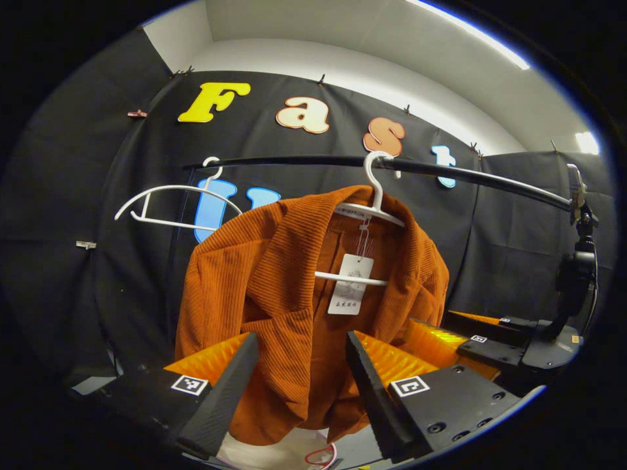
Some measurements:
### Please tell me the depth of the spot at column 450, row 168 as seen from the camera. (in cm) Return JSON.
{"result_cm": 21.1}

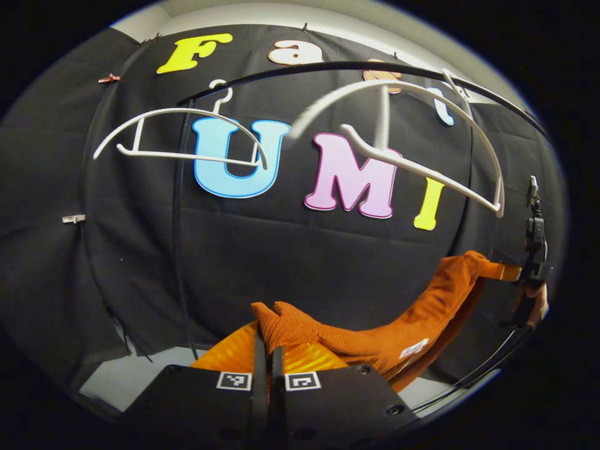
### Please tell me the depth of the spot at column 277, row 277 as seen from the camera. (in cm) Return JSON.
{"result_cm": 71.4}

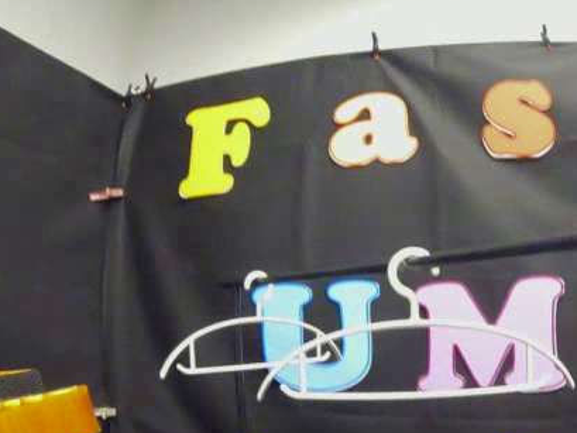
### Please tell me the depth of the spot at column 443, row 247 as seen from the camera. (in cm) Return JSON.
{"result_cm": 102.2}

